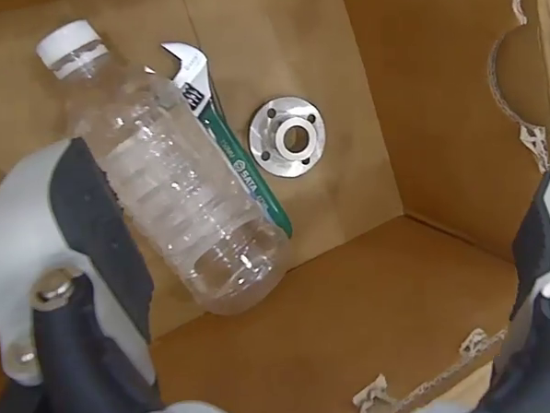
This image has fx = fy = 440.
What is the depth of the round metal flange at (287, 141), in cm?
29.1
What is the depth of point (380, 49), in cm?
29.5
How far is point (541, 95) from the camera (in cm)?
20.5
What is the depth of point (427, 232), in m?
0.312
